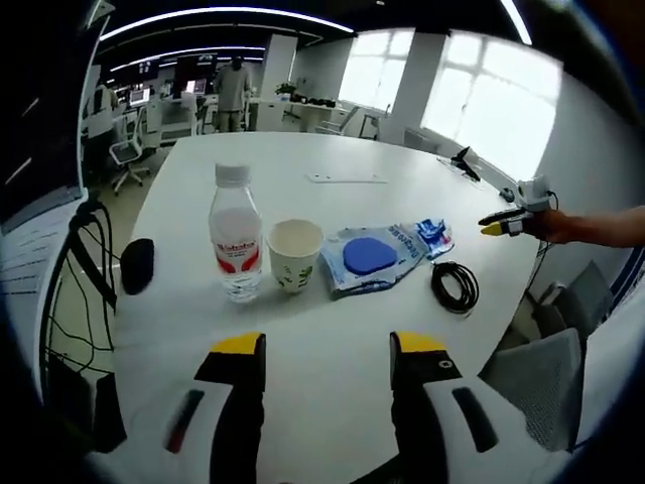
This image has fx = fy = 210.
i need the depth for point (x=319, y=165)
In centimeters, please. About 67.0 centimetres from the camera.
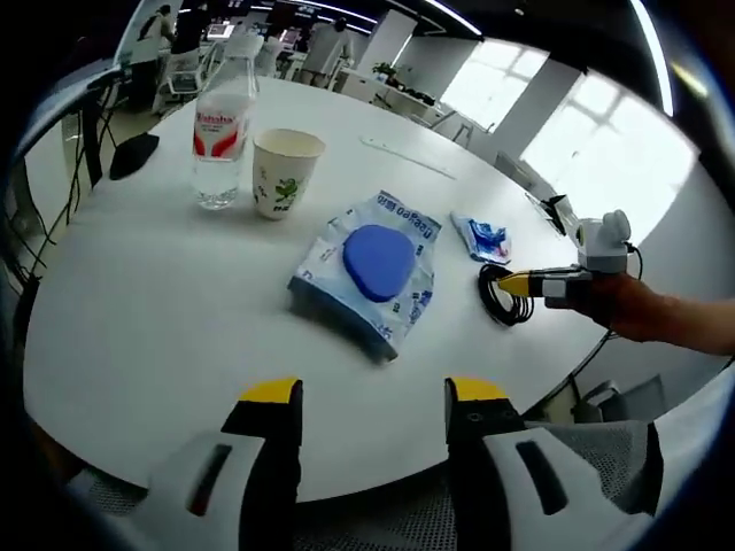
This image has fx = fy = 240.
i need the depth for point (x=426, y=229)
In centimeters, please. About 32.3 centimetres from the camera.
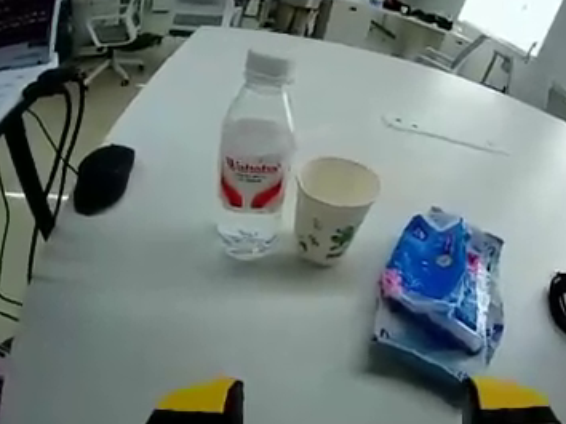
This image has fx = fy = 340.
i need the depth for point (x=547, y=58)
In centimeters, please. About 230.6 centimetres from the camera.
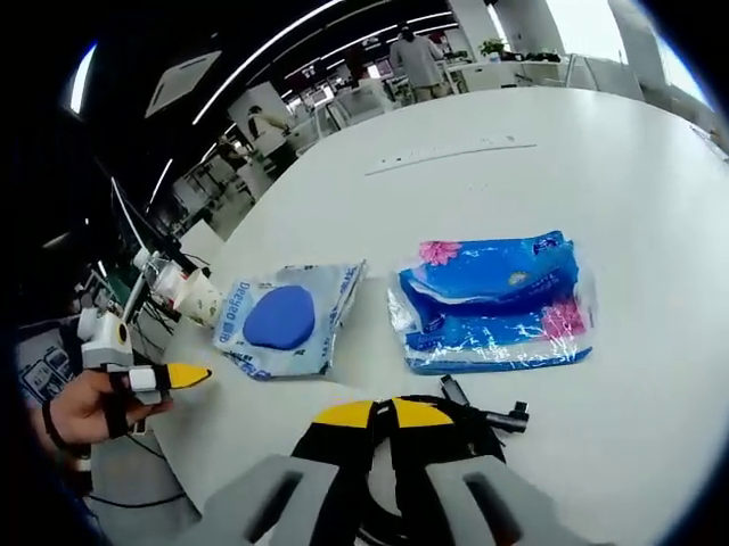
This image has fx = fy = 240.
i need the depth for point (x=313, y=412)
In centimeters, please. About 16.6 centimetres from the camera.
